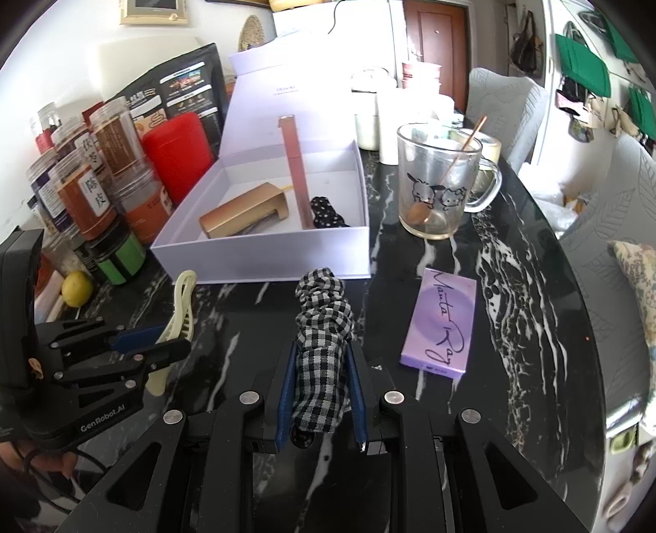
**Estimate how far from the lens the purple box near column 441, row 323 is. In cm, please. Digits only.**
17.8

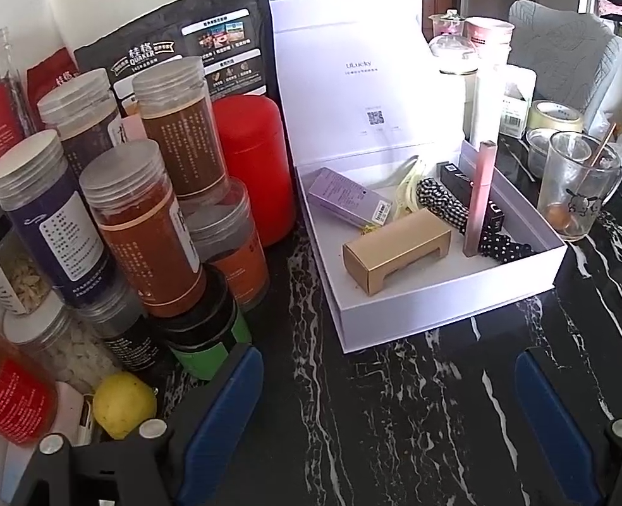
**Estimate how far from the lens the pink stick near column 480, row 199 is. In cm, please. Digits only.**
33.4

